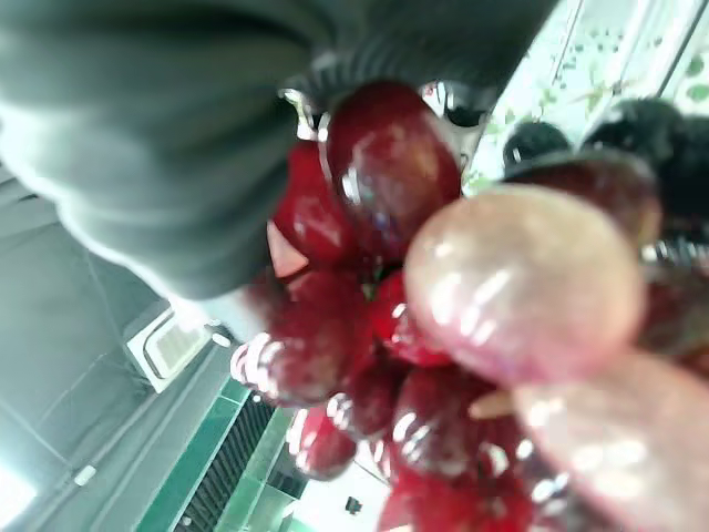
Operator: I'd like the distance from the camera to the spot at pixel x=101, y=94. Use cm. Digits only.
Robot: 5.1
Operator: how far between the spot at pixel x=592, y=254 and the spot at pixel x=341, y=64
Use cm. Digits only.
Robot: 7.3
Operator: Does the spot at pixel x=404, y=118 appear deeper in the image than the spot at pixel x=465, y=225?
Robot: yep
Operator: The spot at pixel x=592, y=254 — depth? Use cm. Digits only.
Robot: 7.6
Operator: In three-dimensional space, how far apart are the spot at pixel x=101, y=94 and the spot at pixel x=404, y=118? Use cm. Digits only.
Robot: 6.6
